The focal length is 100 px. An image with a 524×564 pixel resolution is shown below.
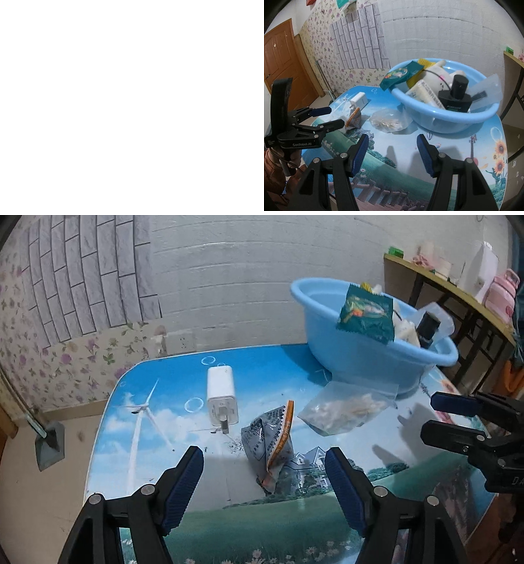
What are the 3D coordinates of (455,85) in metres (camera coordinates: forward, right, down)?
(0.116, 0.086, -0.033)

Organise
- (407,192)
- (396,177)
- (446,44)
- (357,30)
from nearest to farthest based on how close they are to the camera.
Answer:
1. (407,192)
2. (396,177)
3. (446,44)
4. (357,30)

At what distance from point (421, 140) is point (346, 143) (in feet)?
0.568

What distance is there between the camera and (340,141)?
0.204m

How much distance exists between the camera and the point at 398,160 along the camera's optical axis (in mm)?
159

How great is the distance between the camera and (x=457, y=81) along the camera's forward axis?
108 millimetres

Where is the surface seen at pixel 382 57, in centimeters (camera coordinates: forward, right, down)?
(72.3, -8.6, -42.3)

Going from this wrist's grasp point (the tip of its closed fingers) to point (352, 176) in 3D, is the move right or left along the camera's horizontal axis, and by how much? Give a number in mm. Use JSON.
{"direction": "left", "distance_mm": 33}

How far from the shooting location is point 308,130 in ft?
0.376

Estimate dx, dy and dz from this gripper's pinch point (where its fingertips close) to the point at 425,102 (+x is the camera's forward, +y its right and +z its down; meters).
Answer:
(0.004, 0.044, -0.046)

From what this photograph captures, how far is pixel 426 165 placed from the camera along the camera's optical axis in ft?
0.252

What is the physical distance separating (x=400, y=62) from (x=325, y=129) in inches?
27.90

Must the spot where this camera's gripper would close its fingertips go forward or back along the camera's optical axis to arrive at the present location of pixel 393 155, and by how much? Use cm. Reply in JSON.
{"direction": "forward", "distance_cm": 4.0}

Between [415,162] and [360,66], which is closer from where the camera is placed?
[415,162]

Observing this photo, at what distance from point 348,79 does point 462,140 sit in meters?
1.235

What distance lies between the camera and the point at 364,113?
0.268 m

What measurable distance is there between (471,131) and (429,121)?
0.121m

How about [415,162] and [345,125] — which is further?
[345,125]

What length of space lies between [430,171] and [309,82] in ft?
7.207

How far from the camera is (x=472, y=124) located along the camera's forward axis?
0.180m

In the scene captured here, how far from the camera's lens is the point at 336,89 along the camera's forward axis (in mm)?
1363

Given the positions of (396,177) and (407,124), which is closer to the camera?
(396,177)

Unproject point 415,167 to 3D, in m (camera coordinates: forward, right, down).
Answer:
(0.144, 0.039, 0.099)

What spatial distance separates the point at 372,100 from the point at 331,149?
0.190 m

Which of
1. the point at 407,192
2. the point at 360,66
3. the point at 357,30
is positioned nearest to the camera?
the point at 407,192

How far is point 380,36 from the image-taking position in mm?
591

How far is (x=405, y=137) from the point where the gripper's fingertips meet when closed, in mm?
72
